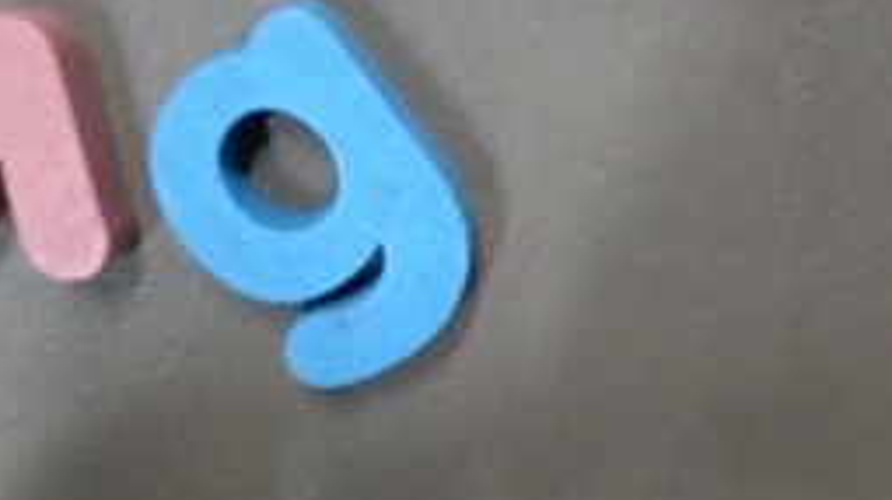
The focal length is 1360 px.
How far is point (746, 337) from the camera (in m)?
0.134
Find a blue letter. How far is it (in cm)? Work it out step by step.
Pixel: (376, 263)
Edges: (211, 62), (423, 345)
Apparent size = √((423 - 211)² + (345 - 62)²) = 354 px
Physical size ≈ 3.2 cm
Distance = focal length · physical size / apparent size = 1360 · 3.2 / 354 = 12.3 cm
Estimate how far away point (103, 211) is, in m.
0.125
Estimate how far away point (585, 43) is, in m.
0.127
